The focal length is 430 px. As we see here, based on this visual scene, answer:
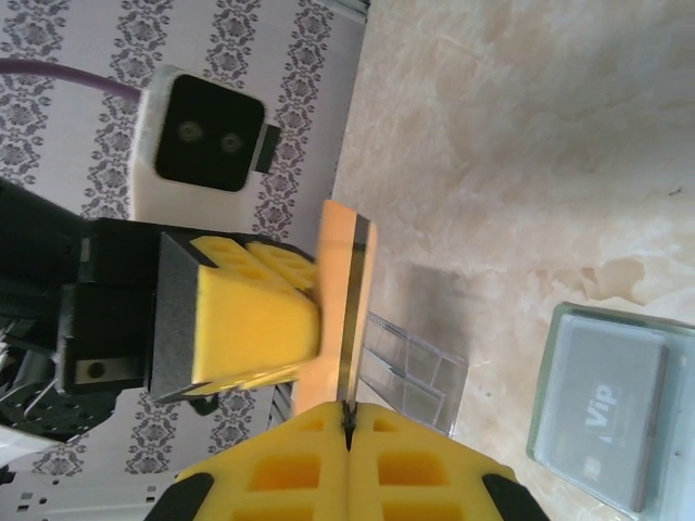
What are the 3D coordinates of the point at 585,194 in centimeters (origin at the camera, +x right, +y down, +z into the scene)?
(15.9, -4.7, 28.3)

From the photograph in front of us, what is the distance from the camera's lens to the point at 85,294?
0.150 m

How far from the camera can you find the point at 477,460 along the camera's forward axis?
66mm

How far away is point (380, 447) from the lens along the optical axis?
7.1 cm

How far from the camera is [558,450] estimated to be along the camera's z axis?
0.256 meters

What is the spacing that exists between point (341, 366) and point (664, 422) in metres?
0.198

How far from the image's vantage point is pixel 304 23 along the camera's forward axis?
2.526 feet

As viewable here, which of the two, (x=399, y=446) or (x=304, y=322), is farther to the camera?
(x=304, y=322)

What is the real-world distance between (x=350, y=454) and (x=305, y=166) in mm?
761

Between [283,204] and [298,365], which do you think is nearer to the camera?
[298,365]

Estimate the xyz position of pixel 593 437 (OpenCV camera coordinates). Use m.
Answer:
(0.138, 0.097, 0.238)

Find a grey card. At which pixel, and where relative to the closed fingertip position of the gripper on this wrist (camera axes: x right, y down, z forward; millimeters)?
(613, 408), offset (145, 44, 139)

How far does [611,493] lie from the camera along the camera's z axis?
0.736 feet

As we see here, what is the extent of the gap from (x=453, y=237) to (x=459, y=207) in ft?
0.093

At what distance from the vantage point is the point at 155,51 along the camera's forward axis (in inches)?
26.82

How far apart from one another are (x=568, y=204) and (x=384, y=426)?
0.883 ft

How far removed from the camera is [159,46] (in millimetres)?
683
